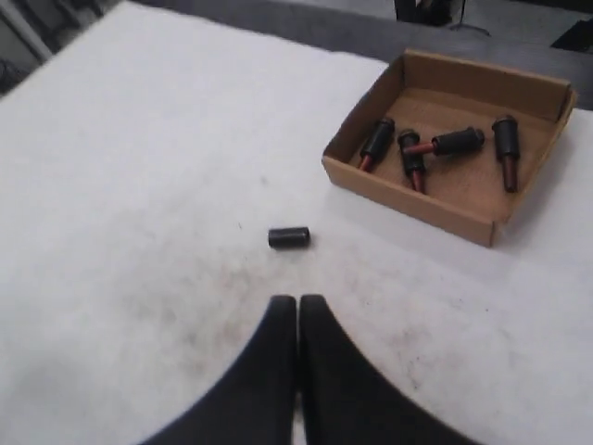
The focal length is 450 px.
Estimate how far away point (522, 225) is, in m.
0.356
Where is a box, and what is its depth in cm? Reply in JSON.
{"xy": [418, 199], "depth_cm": 35.2}
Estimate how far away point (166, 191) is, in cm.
47.5
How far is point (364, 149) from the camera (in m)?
0.420
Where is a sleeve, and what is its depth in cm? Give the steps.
Pixel: (289, 238)
Edges: (268, 239), (309, 236)
Span in pixels = √((309 - 268)² + (239 - 236)²) = 41 px
Physical span ≈ 3.7 cm
Depth = focal length × physical span / span in pixels = 450 × 3.7 / 41 = 40.6 cm
